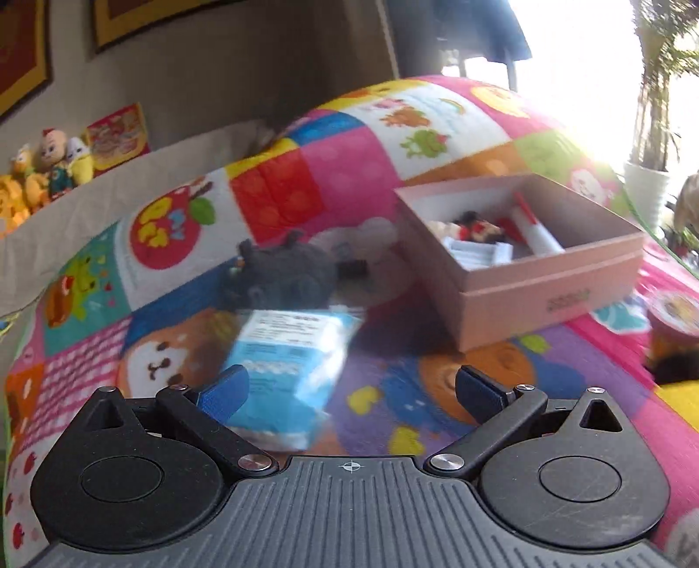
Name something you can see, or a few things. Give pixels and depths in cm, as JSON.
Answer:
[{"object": "blue-and-white tissue pack", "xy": [284, 363], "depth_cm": 19.1}, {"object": "dark grey plush", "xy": [284, 271], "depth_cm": 26.4}, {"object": "box", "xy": [546, 302], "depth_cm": 21.7}]

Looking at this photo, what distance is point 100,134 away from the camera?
85.7 centimetres

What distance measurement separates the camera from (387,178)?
40.5cm

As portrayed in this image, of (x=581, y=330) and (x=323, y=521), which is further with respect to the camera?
(x=581, y=330)

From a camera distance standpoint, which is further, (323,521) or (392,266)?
(392,266)

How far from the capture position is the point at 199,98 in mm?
943

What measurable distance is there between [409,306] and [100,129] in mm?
1293

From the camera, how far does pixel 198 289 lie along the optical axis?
0.380 meters

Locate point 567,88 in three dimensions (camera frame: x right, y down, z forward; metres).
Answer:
(1.623, -1.490, 1.686)

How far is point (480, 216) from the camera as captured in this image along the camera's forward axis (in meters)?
0.381

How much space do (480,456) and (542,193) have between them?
1.314 ft

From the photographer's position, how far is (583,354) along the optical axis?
0.200 m

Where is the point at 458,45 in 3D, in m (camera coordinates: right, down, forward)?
(0.522, -1.168, 1.185)

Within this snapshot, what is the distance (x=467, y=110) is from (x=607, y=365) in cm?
43.3

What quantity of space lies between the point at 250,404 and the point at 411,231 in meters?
0.224

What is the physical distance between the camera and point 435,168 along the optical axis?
41.2cm

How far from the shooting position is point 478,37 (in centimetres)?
117.3

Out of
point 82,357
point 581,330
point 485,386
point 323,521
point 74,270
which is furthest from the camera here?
point 74,270
